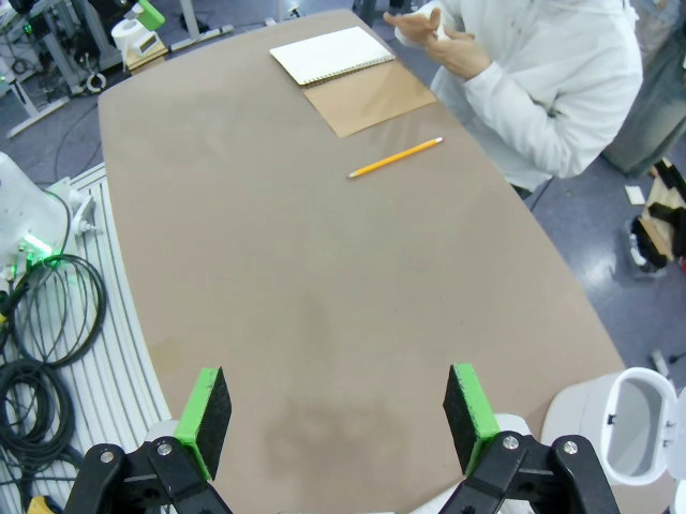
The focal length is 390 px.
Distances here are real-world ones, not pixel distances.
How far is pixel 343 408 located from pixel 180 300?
0.26 metres

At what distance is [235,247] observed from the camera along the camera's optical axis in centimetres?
52.3

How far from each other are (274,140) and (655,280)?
6.531 ft

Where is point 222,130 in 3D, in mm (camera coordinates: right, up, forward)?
(-202, 228, 606)

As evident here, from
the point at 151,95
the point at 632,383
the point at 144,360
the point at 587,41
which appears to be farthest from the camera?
the point at 151,95

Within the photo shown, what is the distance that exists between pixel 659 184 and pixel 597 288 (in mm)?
968

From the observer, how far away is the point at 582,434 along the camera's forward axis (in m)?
0.34

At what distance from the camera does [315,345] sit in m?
0.48

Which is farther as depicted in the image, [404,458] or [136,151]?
[136,151]

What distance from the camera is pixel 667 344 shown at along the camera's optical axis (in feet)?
4.66

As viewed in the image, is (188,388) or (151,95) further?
(151,95)

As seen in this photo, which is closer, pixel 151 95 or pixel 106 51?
pixel 151 95

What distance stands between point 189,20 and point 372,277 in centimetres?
238.7

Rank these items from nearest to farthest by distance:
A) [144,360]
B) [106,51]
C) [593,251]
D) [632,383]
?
[632,383], [144,360], [593,251], [106,51]

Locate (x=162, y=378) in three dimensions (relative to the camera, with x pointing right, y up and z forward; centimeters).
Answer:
(-23.1, -14.4, 44.8)

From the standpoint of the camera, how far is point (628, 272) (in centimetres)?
156.4

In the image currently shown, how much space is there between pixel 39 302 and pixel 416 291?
2.346ft

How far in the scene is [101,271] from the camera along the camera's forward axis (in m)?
0.65

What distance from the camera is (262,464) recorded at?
1.361ft

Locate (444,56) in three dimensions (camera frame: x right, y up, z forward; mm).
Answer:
(167, 345, 562)

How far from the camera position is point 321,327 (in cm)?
48.5

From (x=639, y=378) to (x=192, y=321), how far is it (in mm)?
557

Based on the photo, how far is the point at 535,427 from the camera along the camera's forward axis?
44.1cm
